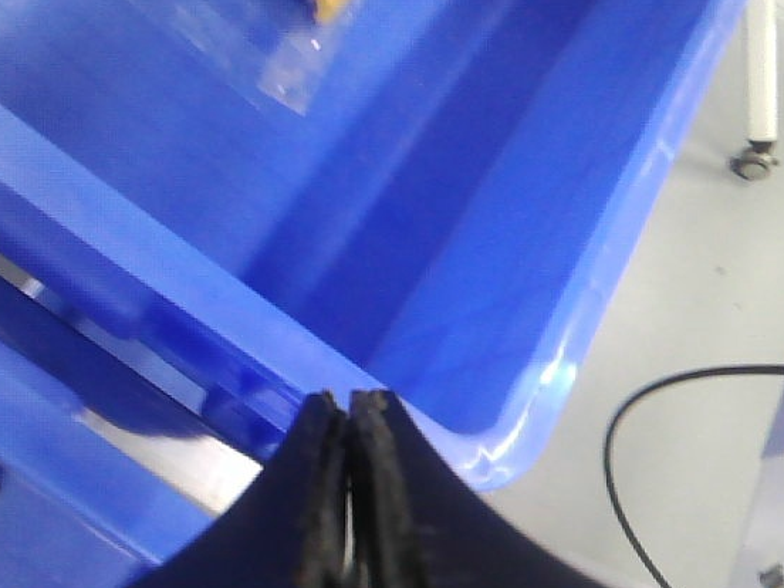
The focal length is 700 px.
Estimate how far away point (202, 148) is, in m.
0.351
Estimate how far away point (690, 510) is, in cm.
119.7
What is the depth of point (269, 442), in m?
0.285
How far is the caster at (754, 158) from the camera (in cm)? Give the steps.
Actual size ≈ 8.3 cm
Endpoints: (745, 149), (769, 174)
Apparent size = √((769 − 745)² + (174 − 149)²) = 35 px
Distance = focal length × actual size / apparent size = 700 × 8.3 / 35 = 166.0 cm
